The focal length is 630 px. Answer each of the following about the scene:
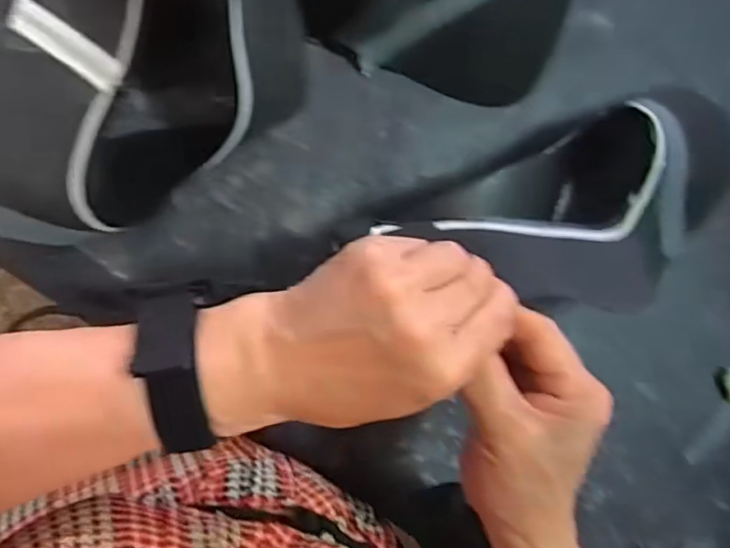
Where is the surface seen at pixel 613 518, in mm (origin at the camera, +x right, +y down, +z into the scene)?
(168, 165, 433)

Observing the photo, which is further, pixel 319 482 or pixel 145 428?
pixel 319 482

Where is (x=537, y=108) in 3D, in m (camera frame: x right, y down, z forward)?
(0.114, -0.110, 0.423)

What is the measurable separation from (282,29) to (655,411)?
34.2 cm

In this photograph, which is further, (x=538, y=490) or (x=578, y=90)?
(x=578, y=90)

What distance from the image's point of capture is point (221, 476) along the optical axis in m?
0.355

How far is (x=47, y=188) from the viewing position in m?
0.299

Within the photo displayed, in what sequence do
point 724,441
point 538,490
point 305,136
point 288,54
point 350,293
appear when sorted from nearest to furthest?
point 350,293 → point 538,490 → point 288,54 → point 305,136 → point 724,441

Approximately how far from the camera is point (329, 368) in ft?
0.782

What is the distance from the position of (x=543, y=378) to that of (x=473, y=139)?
18.0cm

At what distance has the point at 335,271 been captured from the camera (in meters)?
0.245

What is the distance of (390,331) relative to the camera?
0.225 meters

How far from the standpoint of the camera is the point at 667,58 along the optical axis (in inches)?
18.13

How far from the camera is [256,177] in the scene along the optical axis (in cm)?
38.5

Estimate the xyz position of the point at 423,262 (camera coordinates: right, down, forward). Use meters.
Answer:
(0.023, -0.005, 0.246)

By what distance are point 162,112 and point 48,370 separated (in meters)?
0.193

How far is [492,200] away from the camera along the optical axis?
354mm

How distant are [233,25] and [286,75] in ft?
0.209

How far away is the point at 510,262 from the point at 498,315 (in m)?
0.204

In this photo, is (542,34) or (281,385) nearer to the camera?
(281,385)

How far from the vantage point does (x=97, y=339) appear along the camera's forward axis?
0.241 m

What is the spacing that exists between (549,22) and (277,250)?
21.5 centimetres

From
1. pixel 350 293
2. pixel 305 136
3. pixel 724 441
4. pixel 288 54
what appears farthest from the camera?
pixel 724 441
